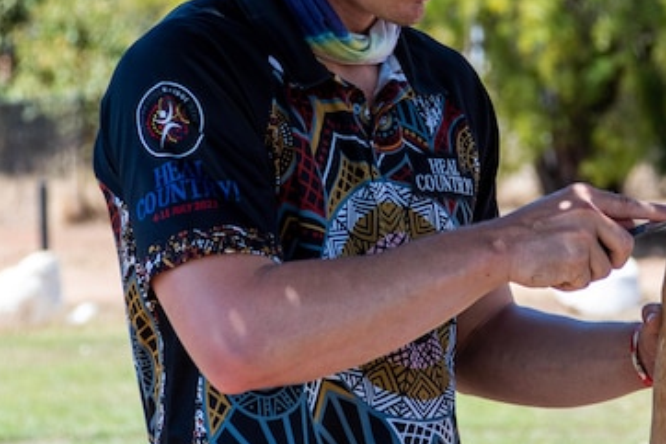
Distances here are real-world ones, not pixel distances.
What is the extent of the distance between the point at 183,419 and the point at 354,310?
341 mm

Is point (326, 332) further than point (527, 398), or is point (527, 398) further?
point (527, 398)

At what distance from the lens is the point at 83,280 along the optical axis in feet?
68.3

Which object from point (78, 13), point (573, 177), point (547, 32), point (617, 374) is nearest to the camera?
point (617, 374)

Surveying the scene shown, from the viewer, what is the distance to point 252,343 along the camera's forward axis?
211 cm

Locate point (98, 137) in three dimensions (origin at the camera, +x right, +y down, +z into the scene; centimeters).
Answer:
(-34, -12, 250)

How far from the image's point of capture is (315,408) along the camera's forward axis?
2.29 meters

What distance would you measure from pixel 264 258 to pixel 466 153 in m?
0.58

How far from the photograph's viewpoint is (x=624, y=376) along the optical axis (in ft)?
8.88

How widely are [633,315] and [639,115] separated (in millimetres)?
6982

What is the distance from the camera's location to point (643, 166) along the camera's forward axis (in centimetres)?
2648

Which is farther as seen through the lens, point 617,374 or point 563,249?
point 617,374

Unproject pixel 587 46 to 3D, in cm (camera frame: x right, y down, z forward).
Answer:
(318, -218, 2124)

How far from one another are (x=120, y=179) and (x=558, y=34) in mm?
17382

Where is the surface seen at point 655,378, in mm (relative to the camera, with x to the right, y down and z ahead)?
(493, 239, 2601)

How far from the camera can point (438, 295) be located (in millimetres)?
2139

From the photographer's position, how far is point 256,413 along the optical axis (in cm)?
227

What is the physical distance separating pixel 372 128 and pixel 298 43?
0.55 ft

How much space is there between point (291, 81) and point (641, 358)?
743 millimetres

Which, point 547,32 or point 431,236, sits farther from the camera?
point 547,32

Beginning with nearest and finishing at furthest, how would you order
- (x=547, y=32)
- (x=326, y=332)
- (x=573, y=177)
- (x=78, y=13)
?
(x=326, y=332), (x=547, y=32), (x=573, y=177), (x=78, y=13)

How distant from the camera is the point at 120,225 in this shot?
7.85ft

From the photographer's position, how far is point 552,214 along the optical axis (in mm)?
2230
